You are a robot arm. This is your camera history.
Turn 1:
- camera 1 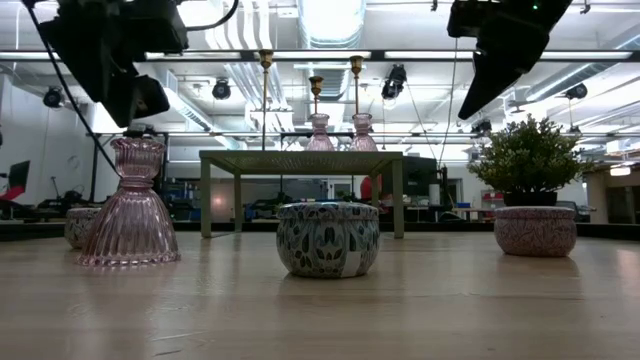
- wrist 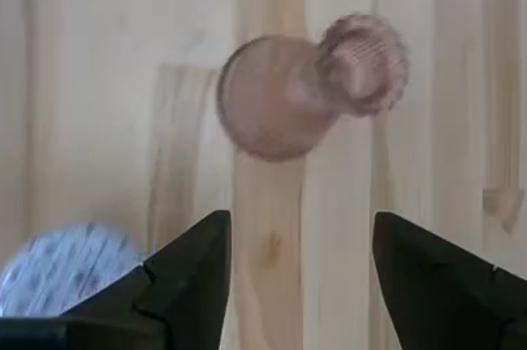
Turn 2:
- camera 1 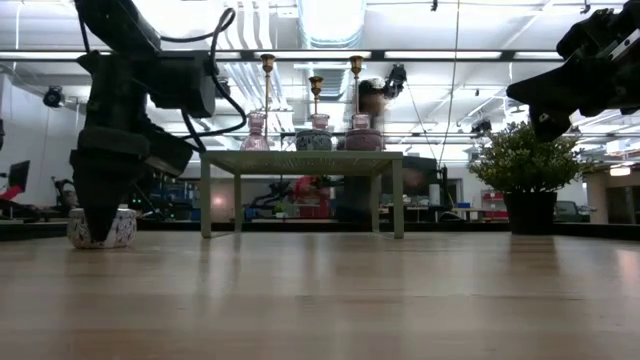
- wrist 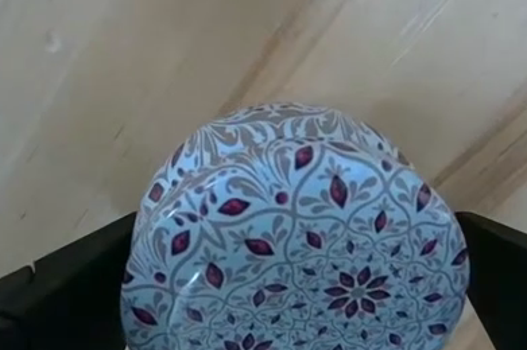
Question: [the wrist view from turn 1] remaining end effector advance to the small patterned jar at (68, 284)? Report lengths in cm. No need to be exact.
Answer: 5 cm

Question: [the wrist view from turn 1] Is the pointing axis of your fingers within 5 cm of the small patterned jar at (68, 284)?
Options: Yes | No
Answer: No

